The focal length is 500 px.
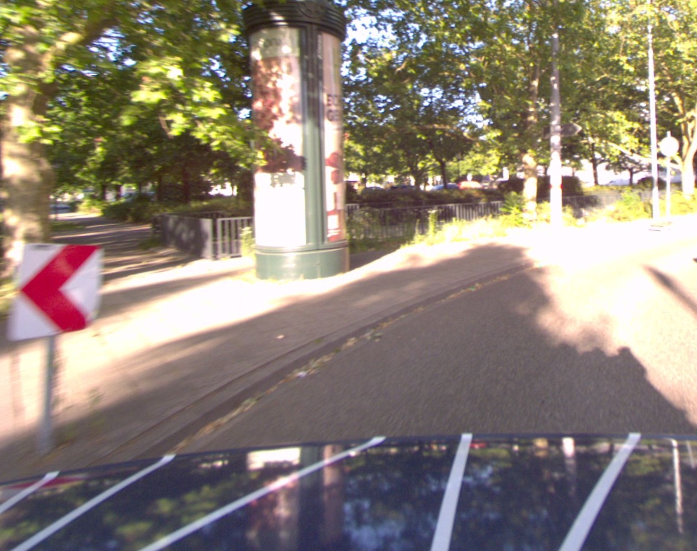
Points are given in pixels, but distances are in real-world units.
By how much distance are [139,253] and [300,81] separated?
9.20 metres

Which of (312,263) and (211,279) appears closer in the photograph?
(312,263)

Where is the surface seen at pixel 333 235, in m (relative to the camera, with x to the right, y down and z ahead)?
(-0.19, -0.65, 8.39)

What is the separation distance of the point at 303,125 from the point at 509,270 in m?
4.38

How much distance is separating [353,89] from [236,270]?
10.3m

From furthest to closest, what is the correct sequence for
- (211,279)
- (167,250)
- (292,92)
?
1. (167,250)
2. (211,279)
3. (292,92)

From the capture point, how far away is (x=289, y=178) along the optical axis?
26.1ft

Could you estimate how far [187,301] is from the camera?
317 inches

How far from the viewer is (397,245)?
13.0 metres

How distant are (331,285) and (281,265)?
827 millimetres

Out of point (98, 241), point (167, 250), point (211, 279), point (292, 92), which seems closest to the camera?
point (292, 92)

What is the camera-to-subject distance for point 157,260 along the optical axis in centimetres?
1354

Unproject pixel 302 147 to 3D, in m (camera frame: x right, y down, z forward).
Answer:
(-0.67, -1.98, 7.86)

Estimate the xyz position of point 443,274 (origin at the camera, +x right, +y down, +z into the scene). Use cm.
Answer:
(172, 0, 883)

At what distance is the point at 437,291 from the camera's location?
749cm

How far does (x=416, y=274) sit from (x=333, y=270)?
5.20 ft

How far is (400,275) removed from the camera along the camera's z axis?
896 centimetres

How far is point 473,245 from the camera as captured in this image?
12.3 meters

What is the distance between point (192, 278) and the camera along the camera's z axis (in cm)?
1041

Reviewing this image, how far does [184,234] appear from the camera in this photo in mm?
13019

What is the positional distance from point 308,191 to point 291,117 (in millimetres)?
1180

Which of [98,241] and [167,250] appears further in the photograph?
[98,241]

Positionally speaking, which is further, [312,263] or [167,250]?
[167,250]
